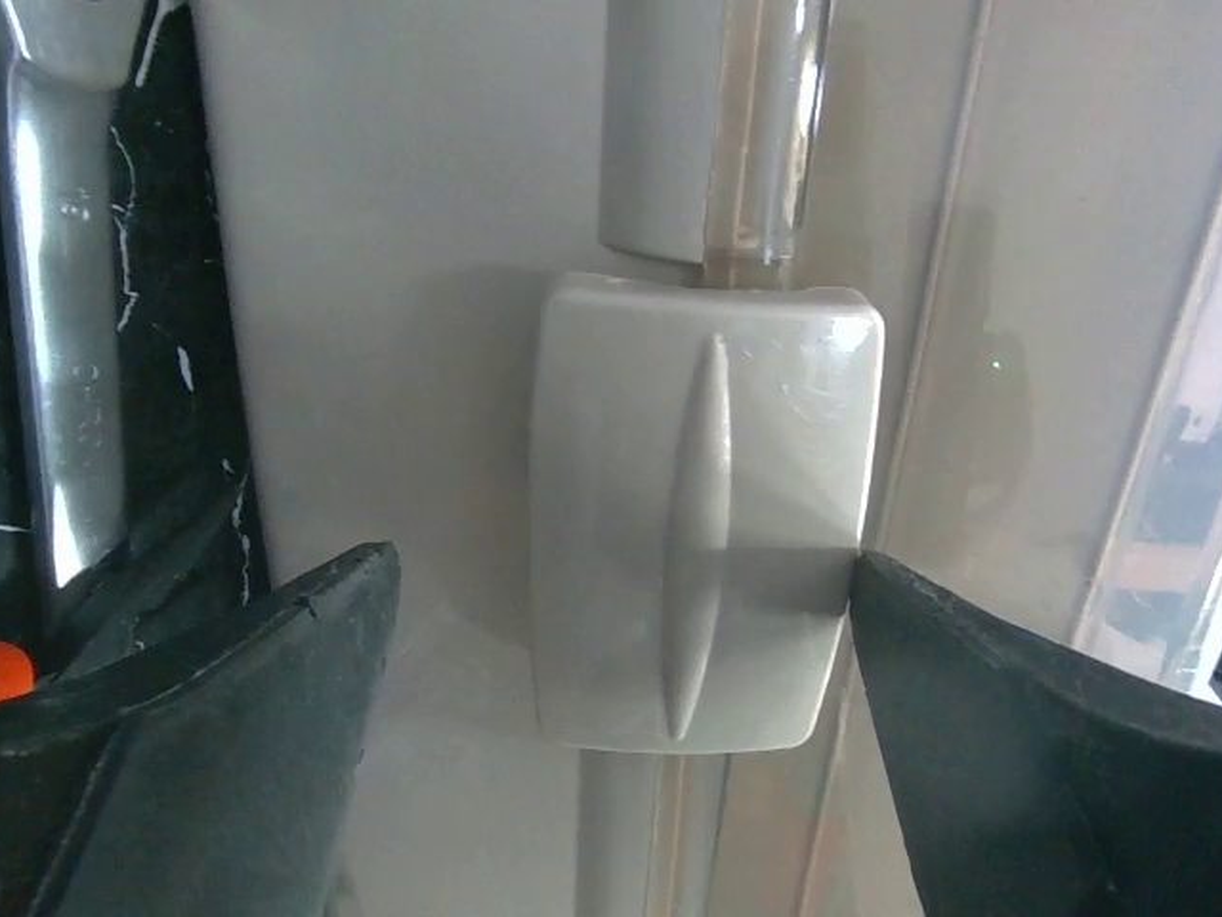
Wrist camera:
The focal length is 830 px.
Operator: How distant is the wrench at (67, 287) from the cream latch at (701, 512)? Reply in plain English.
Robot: Roughly 11.4 cm.
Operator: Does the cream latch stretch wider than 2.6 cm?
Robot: Yep
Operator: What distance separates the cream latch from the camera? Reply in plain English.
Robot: Roughly 13.5 cm.
